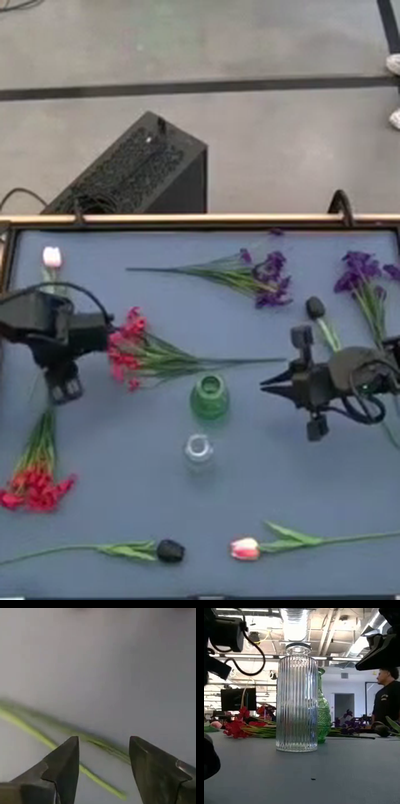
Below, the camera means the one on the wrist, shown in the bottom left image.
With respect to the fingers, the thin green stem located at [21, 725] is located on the left.
